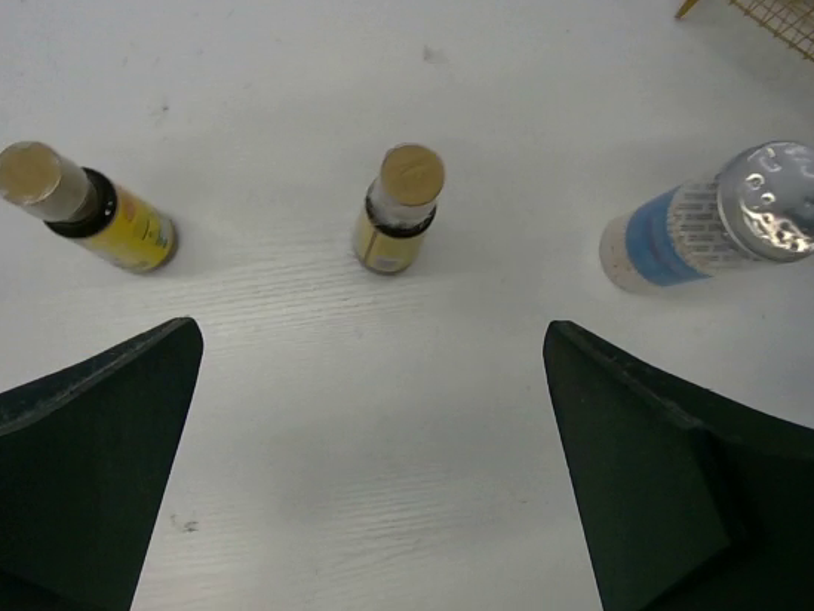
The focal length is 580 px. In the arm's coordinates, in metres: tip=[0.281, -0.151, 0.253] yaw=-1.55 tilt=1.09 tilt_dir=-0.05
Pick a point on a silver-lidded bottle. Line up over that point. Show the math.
Silver-lidded bottle: pixel (774, 206)
Spot straight below the gripper: (342, 364)
Gap right in the image: about 0.193 m
Gap up in the image: about 0.067 m
Image right, in the arm's axes = (cos(yaw), sin(yaw)) = (cos(-1.55), sin(-1.55)) = (0.021, -1.000)
Image up, in the arm's axes = (-sin(yaw), cos(yaw)) = (1.000, 0.021)
Move = gap right * image right + gap up * image up = 0.193 * (0.021, -1.000) + 0.067 * (1.000, 0.021) = (0.071, -0.192) m
Goal = tip + move = (0.281, -0.151) + (0.071, -0.192) = (0.352, -0.343) m
Distance to move = sqrt(0.071^2 + (-0.192)^2) = 0.205 m
Lined up before moving (within 0.02 m)? 0.205 >= 0.02, so no
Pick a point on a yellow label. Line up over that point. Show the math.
Yellow label: pixel (138, 239)
Spot straight below the gripper: (342, 364)
Gap right in the image: about -0.115 m
Gap up in the image: about 0.064 m
Image right, in the arm's axes = (cos(yaw), sin(yaw)) = (cos(-1.55), sin(-1.55)) = (0.021, -1.000)
Image up, in the arm's axes = (-sin(yaw), cos(yaw)) = (1.000, 0.021)
Move = gap right * image right + gap up * image up = -0.115 * (0.021, -1.000) + 0.064 * (1.000, 0.021) = (0.062, 0.116) m
Goal = tip + move = (0.281, -0.151) + (0.062, 0.116) = (0.343, -0.035) m
Distance to move = sqrt(0.062^2 + 0.116^2) = 0.132 m
Lined up before moving (within 0.02 m)? 0.132 >= 0.02, so no
